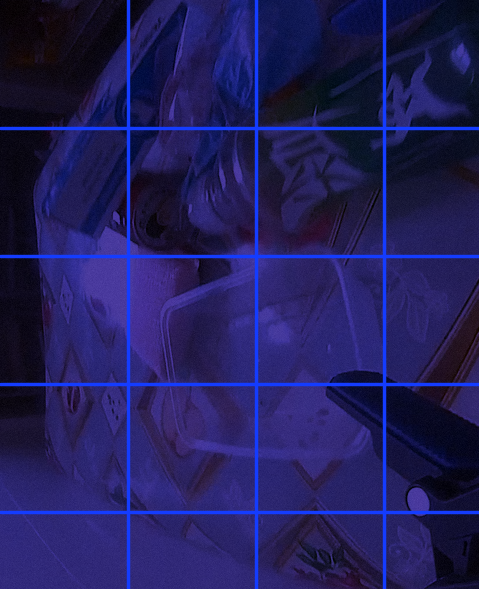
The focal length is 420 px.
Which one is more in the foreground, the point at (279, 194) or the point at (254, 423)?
The point at (279, 194).

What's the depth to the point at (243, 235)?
Approx. 30.0 centimeters.

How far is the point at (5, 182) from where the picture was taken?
Approx. 137.2 centimeters.

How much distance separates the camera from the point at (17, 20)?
Approx. 91.9 centimeters.

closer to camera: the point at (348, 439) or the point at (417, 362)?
The point at (417, 362).

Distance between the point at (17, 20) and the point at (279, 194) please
Approx. 125.1 centimeters.

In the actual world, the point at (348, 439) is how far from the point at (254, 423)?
Approx. 8.1 centimeters.

